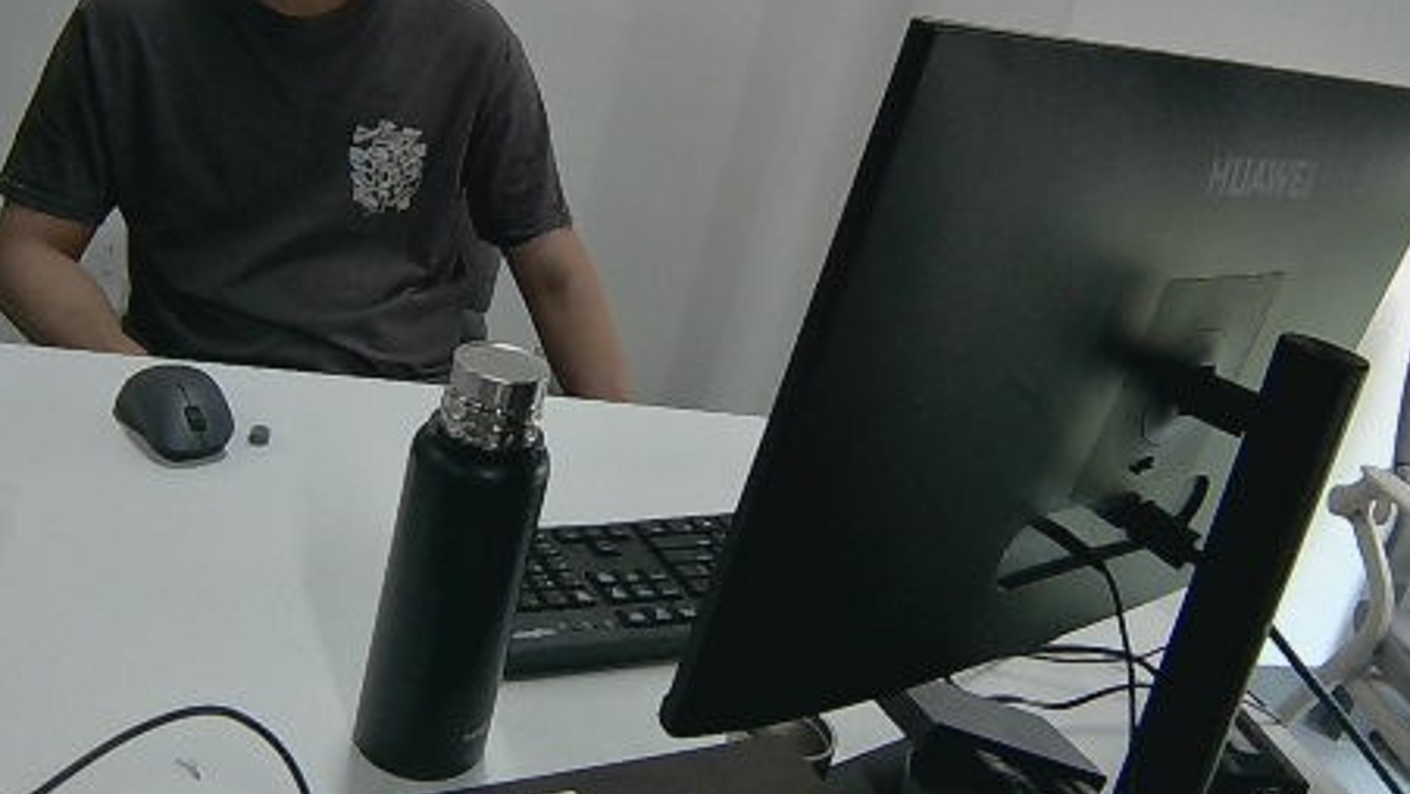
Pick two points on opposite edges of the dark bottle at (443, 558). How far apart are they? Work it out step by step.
Physical span ≈ 6.5 cm
Edge pixels: (393, 548), (521, 574)
Apparent span = √((521 - 393)² + (574 - 548)²) = 131 px
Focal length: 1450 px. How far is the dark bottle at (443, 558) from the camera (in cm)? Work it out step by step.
Distance = focal length · physical span / apparent span = 1450 · 6.5 / 131 = 71.9 cm
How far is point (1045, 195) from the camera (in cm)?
57.5
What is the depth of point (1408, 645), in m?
1.859
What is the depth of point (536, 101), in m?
1.533
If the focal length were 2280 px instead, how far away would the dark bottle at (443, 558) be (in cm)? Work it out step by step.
Distance = focal length · physical span / apparent span = 2280 · 6.5 / 131 = 113.1 cm
